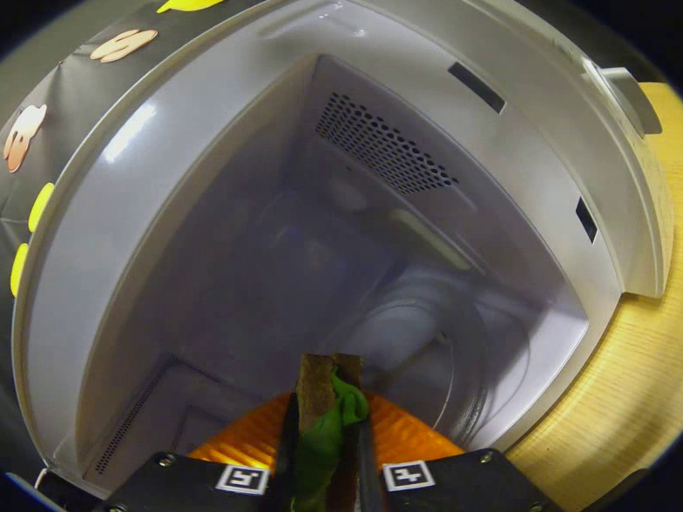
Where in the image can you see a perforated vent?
(383, 143)

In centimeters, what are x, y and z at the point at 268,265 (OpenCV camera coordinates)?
(-9.0, 1.2, 34.4)

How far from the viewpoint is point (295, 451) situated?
79mm

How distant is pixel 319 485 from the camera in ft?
0.232

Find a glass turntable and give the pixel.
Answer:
(422, 339)

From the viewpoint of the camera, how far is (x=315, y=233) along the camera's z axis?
35.0 cm

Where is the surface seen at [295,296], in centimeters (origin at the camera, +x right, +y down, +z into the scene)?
(-5.8, 5.8, 35.4)

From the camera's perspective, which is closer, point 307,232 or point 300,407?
point 300,407

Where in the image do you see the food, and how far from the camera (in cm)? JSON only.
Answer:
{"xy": [322, 452], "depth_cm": 8.2}

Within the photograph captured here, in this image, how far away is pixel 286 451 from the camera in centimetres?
7.3

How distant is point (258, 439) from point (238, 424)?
0.54 inches

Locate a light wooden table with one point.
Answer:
(666,373)

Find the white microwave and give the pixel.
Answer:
(109,217)

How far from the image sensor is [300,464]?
7.6cm

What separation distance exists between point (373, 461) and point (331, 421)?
1.24 inches

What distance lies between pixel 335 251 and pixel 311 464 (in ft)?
0.971

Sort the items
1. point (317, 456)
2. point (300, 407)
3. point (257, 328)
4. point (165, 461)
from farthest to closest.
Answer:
point (257, 328) > point (300, 407) > point (317, 456) > point (165, 461)

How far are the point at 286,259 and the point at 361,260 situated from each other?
0.095 metres

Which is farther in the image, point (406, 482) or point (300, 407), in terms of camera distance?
point (300, 407)

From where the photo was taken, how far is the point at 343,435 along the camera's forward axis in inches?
3.60

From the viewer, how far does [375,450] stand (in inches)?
2.90

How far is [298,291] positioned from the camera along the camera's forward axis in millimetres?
354
